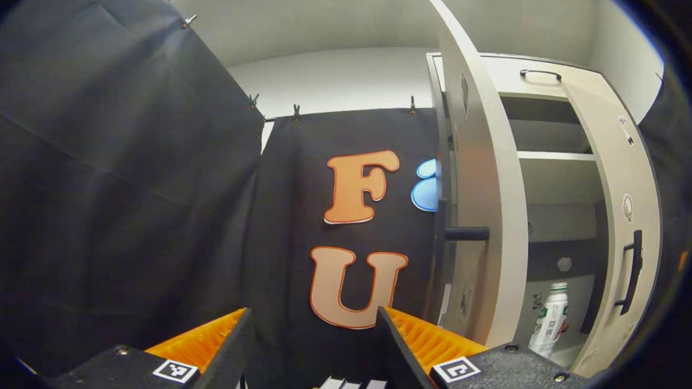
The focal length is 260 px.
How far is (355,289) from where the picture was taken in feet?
2.605

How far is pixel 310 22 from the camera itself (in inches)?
65.26

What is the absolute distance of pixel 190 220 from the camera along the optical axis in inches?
23.37

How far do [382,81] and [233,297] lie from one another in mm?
1787

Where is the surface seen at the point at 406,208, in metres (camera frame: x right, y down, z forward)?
(0.210, 0.055, 0.857)

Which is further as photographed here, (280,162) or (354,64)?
(354,64)

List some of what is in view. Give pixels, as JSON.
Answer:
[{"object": "white cabinet", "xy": [556, 177]}, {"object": "white bottle", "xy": [550, 309]}]

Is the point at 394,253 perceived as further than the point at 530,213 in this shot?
Yes

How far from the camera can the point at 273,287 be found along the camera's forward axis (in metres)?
0.835

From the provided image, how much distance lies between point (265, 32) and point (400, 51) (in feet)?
4.032

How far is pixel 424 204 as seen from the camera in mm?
847

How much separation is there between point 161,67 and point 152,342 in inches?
32.21

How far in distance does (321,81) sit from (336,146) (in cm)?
114.7

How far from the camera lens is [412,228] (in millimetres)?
822

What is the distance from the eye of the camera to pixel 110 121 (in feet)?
1.069

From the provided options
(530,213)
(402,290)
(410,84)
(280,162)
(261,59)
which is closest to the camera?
(530,213)

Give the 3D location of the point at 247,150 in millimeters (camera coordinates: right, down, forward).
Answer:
(-390, -203, 939)

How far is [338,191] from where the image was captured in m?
0.941
